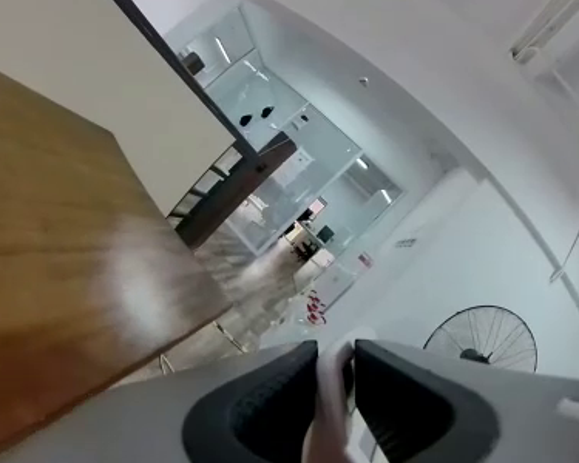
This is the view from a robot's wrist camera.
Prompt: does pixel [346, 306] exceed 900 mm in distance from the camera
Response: Yep.

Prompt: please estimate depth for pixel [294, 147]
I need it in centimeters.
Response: ~168.8 cm.

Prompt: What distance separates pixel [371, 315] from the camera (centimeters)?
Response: ~143.7 cm.

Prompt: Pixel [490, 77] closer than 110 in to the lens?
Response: Yep.

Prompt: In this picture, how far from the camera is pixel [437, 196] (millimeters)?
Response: ~2452 mm.

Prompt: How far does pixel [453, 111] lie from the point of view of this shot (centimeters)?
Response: ~132.0 cm.

